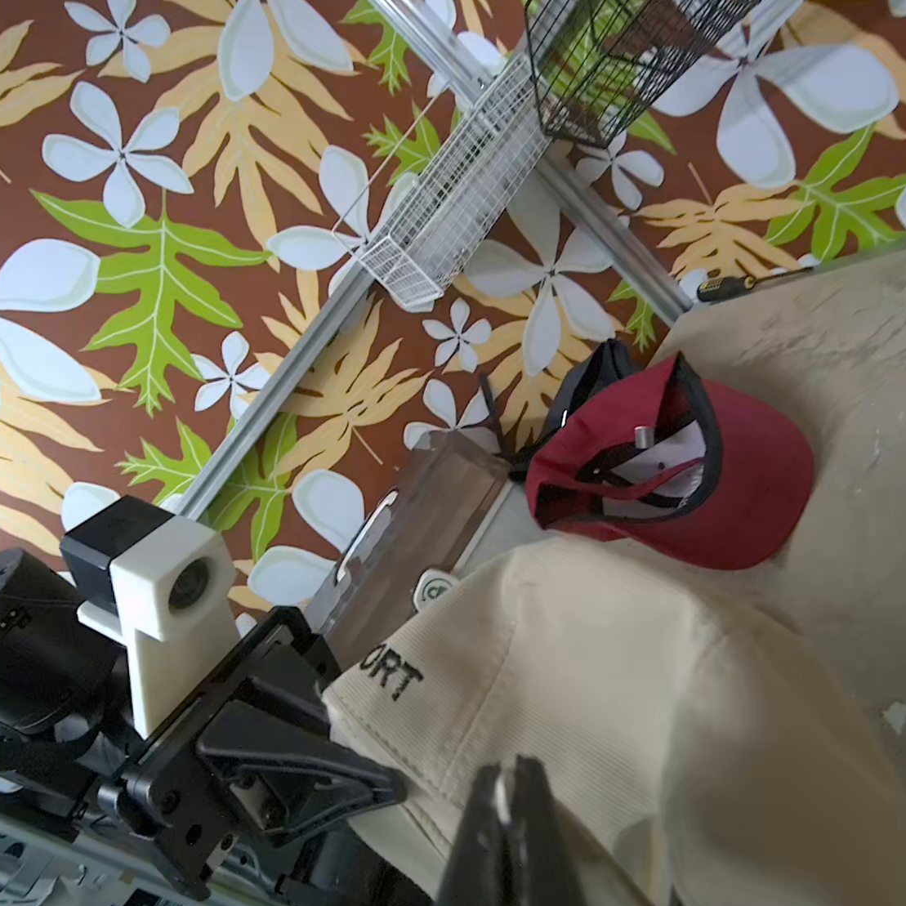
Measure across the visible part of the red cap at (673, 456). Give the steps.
Actual span ≈ 23.9 cm
Edges: (561, 428), (810, 490)
Apparent span = √((810 - 561)² + (490 - 428)²) = 257 px
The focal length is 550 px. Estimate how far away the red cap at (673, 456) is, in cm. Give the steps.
Depth = focal length · actual span / apparent span = 550 · 23.9 / 257 = 51.1 cm
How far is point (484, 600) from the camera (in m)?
0.196
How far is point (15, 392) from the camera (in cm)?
62.9
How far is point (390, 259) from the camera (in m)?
0.675
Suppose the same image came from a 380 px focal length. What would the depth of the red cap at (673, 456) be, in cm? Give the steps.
Depth = focal length · actual span / apparent span = 380 · 23.9 / 257 = 35.3 cm
